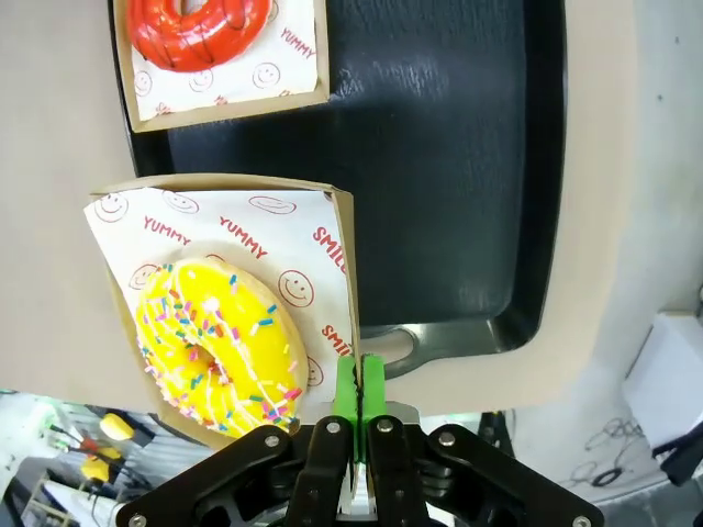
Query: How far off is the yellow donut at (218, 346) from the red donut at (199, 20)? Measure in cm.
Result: Between the red donut at (199, 20) and the yellow donut at (218, 346), the distance is 17.6 cm.
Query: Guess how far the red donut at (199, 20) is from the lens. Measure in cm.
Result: The distance between the lens and the red donut at (199, 20) is 17.9 cm.
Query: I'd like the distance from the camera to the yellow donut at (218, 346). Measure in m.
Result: In this image, the depth of the yellow donut at (218, 346) is roughly 0.144 m.
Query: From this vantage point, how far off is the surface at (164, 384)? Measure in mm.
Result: The surface at (164, 384) is at a depth of 167 mm.
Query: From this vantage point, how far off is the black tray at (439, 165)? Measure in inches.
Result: The distance from the camera to the black tray at (439, 165) is 10.2 in.
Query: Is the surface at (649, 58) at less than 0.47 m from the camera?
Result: No.
